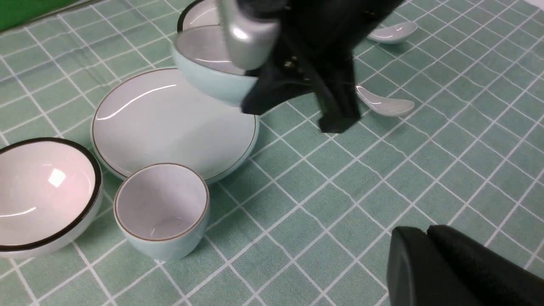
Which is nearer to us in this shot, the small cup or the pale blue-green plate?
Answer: small cup
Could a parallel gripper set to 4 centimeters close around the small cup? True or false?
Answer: false
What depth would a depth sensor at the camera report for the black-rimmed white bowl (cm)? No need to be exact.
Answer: 36
